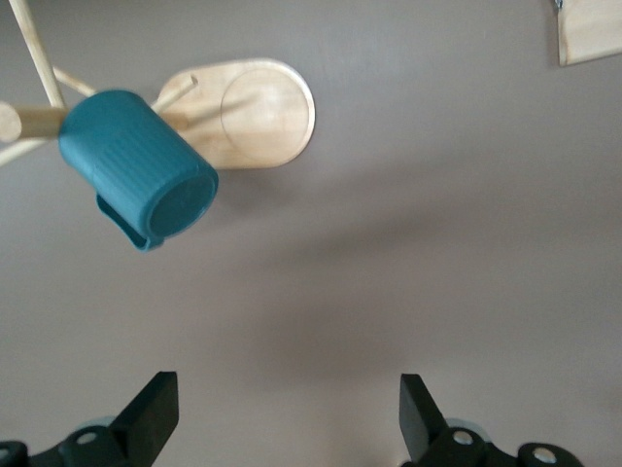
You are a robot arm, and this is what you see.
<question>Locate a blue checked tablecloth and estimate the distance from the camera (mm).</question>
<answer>I can't tell, because I don't see any blue checked tablecloth.</answer>
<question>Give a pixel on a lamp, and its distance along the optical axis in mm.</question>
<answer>I can't find the lamp in this picture.</answer>
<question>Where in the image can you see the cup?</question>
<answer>[136, 167]</answer>
